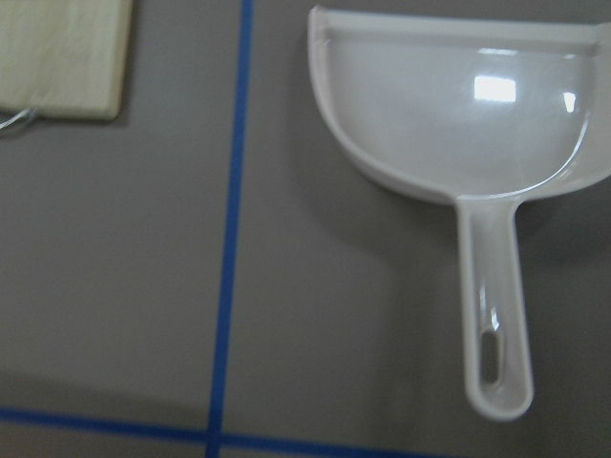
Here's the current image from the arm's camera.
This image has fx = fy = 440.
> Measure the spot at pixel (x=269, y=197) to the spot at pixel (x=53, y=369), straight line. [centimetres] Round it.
20 cm
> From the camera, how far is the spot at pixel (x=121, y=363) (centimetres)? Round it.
32 cm
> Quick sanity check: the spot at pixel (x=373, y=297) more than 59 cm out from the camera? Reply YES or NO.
NO
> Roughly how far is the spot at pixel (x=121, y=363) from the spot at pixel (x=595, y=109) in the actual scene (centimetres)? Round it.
40 cm
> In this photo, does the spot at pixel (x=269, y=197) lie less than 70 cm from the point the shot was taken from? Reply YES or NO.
YES
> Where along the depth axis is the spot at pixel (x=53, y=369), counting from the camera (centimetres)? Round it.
32 cm
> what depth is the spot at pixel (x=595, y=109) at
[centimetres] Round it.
33 cm
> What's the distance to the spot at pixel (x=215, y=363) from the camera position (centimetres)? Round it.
32 cm
